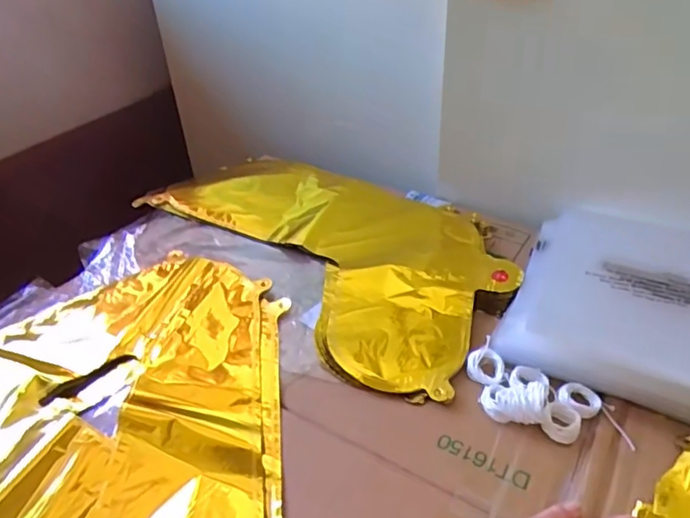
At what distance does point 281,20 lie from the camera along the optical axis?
91.8cm

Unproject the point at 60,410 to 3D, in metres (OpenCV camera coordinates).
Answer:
(-0.215, 0.115, 0.437)

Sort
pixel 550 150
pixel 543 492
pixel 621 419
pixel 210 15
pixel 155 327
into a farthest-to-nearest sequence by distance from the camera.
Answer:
pixel 210 15 → pixel 550 150 → pixel 155 327 → pixel 621 419 → pixel 543 492

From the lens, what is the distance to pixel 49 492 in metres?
0.38

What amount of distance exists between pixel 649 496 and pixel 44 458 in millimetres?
400

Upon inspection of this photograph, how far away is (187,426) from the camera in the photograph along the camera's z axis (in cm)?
41.2

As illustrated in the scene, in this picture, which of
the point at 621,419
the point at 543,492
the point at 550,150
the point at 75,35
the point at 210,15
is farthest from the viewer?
the point at 75,35

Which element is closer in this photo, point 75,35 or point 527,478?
point 527,478

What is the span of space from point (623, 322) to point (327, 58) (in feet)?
2.18

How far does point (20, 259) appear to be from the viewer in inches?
34.98

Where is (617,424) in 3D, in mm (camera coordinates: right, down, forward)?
(193, 117, 409)

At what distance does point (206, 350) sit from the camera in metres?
0.47

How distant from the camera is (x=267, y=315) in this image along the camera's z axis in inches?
19.90

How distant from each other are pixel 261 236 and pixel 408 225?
0.16 m

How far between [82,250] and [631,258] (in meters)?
0.54

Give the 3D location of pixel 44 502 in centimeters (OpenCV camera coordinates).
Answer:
(-19.6, 15.9, 37.7)

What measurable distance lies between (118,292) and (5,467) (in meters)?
0.20

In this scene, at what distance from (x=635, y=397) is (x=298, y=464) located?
25.1cm

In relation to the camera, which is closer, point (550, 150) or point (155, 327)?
point (155, 327)

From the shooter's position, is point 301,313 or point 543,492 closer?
point 543,492

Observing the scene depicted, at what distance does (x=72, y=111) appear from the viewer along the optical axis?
3.814 ft

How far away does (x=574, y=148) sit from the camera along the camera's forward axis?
0.74 meters

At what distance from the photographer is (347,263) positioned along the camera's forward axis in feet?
1.85
